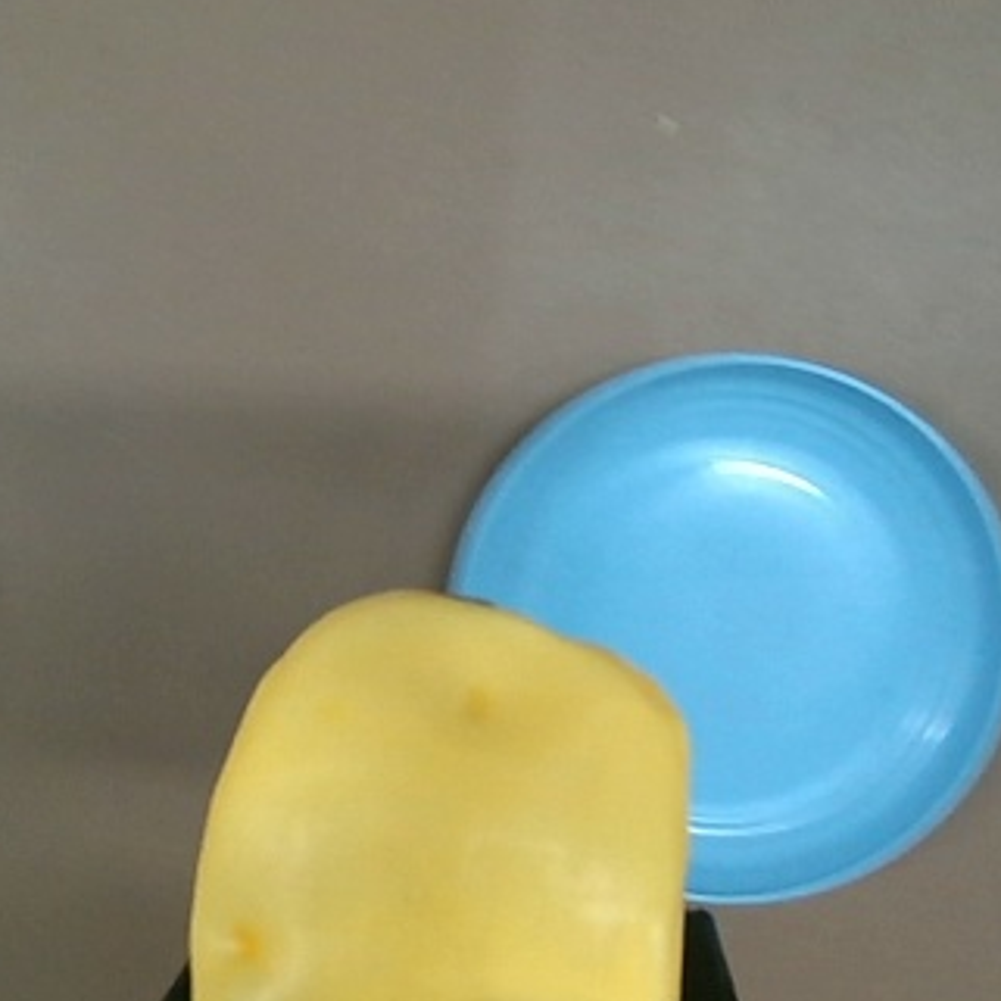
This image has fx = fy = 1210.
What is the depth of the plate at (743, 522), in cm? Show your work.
True size ≈ 19.1 cm
Edge pixels: (601, 387), (938, 820)
Size in pixels = √((938 − 601)² + (820 − 387)²) = 549 px
Distance = focal length × true size ÷ size in pixels = 1210 × 19.1 ÷ 549 = 42.1 cm
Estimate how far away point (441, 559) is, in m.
0.443
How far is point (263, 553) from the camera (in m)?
0.447
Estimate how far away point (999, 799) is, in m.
0.445
